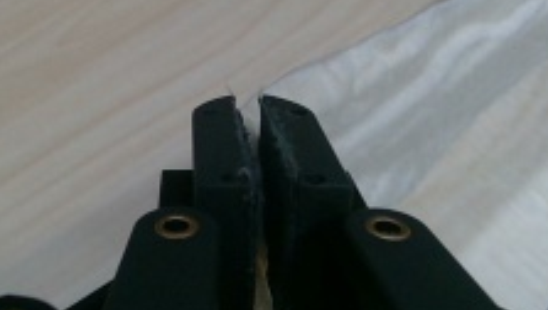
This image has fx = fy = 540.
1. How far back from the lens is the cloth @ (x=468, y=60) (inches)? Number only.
5.9
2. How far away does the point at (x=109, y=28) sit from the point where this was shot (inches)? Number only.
9.9
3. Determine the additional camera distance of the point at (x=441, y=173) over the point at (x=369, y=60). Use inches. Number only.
3.6
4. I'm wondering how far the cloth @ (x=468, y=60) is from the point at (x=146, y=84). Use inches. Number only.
5.5
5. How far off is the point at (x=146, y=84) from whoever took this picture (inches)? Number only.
9.3
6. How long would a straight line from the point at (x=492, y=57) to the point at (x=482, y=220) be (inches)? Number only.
3.2
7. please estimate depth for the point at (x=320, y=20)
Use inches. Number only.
10.3
